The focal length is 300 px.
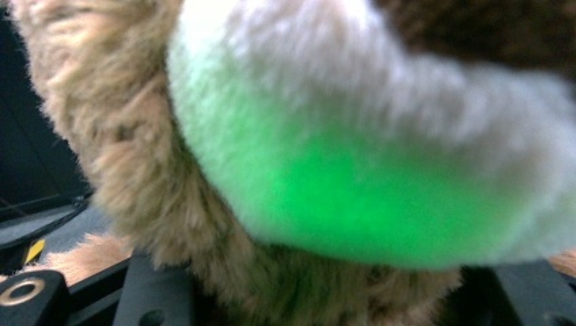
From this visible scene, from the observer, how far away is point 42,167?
134.2 cm

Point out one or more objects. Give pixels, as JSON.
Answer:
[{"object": "white muzzle", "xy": [367, 156]}]

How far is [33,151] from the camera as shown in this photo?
1.29 meters

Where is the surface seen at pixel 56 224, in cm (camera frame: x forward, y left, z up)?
(138.5, 109.6, -29.2)

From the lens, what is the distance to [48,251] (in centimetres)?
127.7

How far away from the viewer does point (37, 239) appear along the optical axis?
1328mm

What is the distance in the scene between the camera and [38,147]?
129.6 centimetres

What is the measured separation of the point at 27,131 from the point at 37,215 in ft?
1.45

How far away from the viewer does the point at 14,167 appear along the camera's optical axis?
128.6cm

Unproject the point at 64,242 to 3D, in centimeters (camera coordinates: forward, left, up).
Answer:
(131.7, 100.5, -35.7)

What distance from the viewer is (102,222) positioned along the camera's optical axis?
1.42 m

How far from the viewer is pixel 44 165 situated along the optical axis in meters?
1.34
